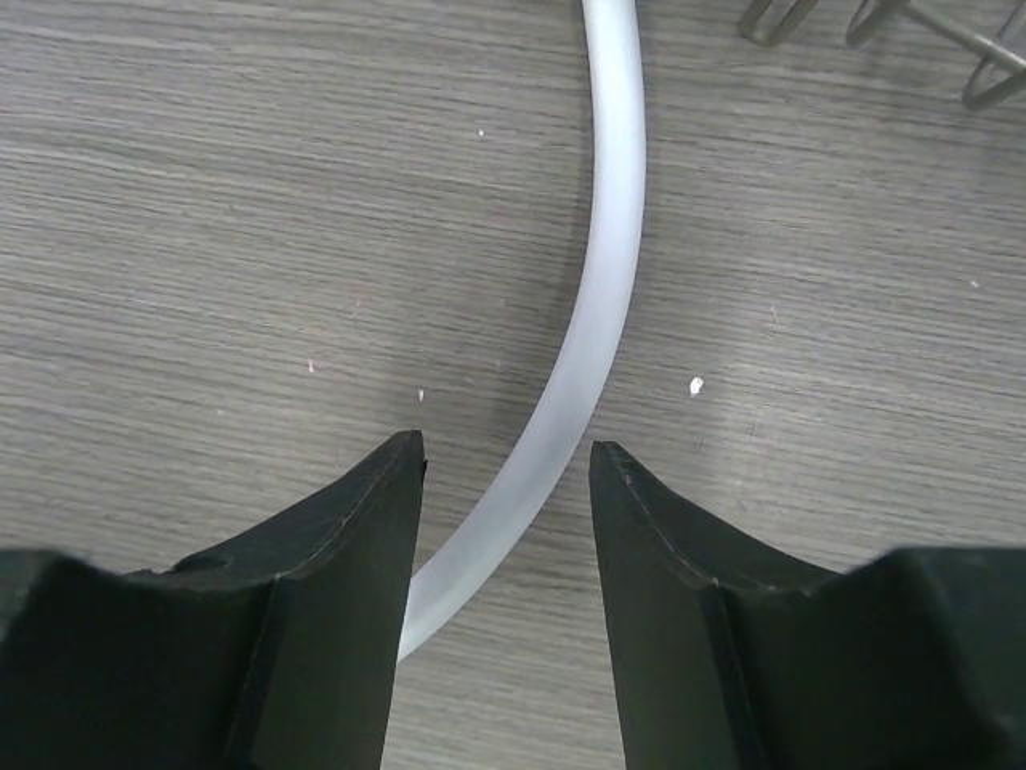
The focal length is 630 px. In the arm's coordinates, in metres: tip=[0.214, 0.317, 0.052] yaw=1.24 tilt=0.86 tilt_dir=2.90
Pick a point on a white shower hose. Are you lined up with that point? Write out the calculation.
White shower hose: pixel (465, 562)
Where the gripper would land if lowered straight down: (511, 451)
Offset right in the picture: about -0.012 m
Offset up in the picture: about -0.030 m
Picture right, in the arm's axes = (cos(yaw), sin(yaw)) = (cos(1.24), sin(1.24)) = (0.325, 0.946)
Picture up, in the arm's axes = (-sin(yaw), cos(yaw)) = (-0.946, 0.325)
Move = offset right * picture right + offset up * picture up = -0.012 * (0.325, 0.946) + (-0.030) * (-0.946, 0.325) = (0.024, -0.021) m
Goal = tip + move = (0.214, 0.317) + (0.024, -0.021) = (0.238, 0.296) m
Length of the move = sqrt(0.024^2 + (-0.021)^2) = 0.032 m
Lined up (within 0.02 m)? 0.032 >= 0.02, so no
